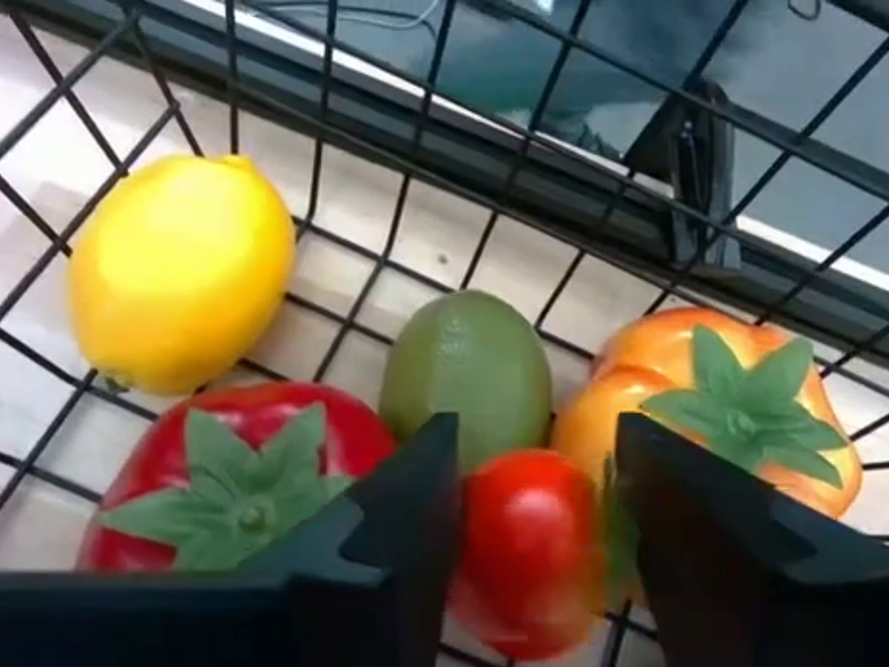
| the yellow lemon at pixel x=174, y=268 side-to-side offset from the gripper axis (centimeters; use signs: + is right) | -9 |
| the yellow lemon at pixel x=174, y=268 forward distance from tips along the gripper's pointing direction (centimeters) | 5 |
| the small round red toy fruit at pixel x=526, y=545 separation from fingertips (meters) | 0.02 |
